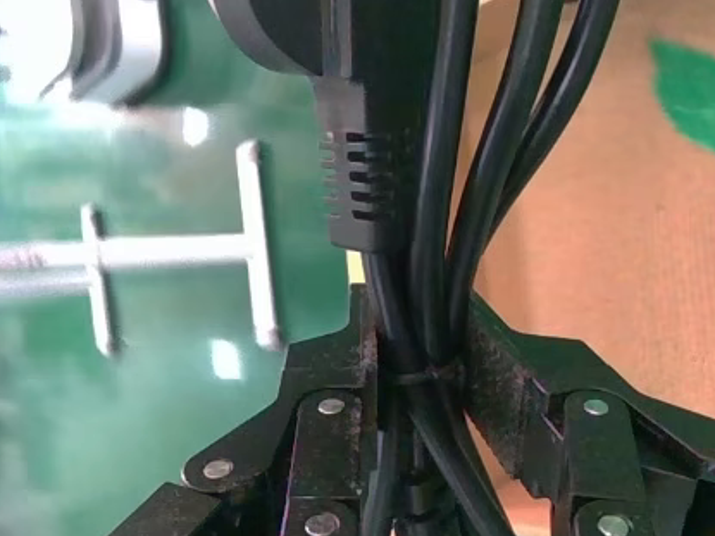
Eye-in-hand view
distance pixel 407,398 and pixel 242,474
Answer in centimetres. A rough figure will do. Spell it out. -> five centimetres
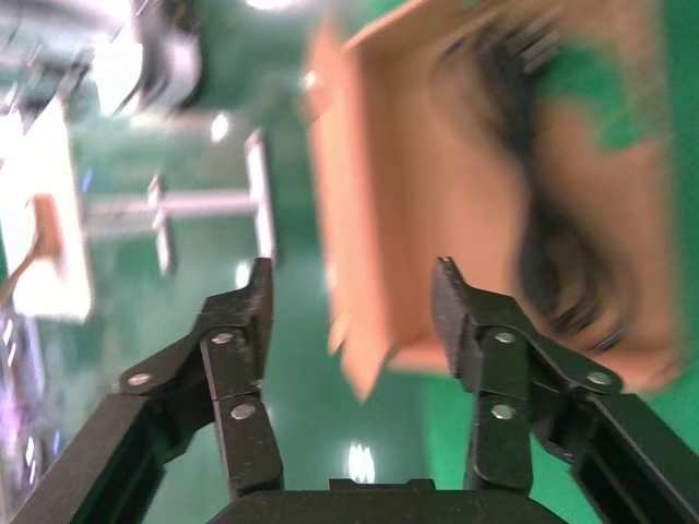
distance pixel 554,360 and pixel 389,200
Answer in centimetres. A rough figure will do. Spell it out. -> twenty-seven centimetres
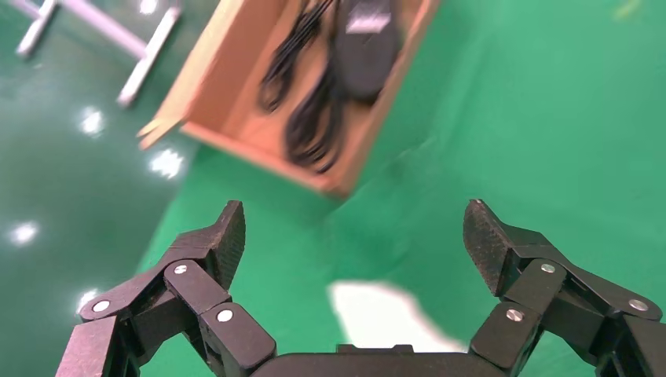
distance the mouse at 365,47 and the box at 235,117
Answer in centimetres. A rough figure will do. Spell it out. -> sixteen centimetres
